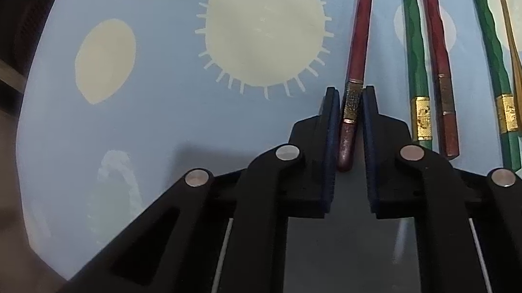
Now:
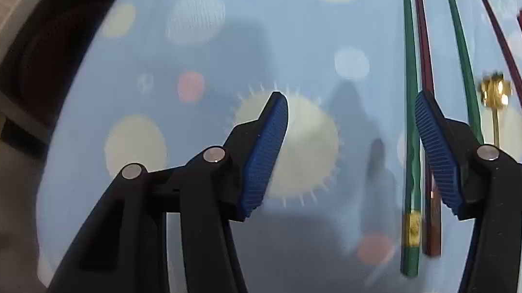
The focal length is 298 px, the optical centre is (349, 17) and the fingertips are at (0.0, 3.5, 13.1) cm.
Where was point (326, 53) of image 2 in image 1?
out of view
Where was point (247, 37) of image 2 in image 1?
out of view
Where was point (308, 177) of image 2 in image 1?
[292, 63]
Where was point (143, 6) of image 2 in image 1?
out of view
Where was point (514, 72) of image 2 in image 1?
out of view
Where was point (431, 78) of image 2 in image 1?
out of view
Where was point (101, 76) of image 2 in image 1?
out of view
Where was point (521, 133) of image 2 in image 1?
out of view
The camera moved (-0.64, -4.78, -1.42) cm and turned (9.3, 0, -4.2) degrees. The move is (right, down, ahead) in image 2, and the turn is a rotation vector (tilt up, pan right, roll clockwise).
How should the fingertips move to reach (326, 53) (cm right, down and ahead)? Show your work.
In image 1: out of view, so can't triangulate
Estimated depth ≈ 19.4 cm
Right of the camera = (x - centre x) * depth / focal length = (326 - 349) * 19.4 / 298 = -1.5 cm
Down from the camera = (y - centre y) * depth / focal length = (53 - 17) * 19.4 / 298 = 2.3 cm
Offset = (right, down, depth) - fingertips = (-1.5, 2.3, 19.4) - (0.0, 3.5, 13.1) = (-1.5, -1.2, 6.3) cm
Between the fingers? no
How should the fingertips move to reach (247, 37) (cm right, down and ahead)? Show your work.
In image 1: out of view, so can't triangulate
Estimated depth ≈ 19.1 cm
Right of the camera ≈ -6.8 cm
Down from the camera ≈ 1.3 cm
Offset = (right, down, depth) - fingertips = (-6.8, 1.3, 19.1) - (0.0, 3.5, 13.1) = (-6.8, -2.2, 6.0) cm
Between the fingers? no
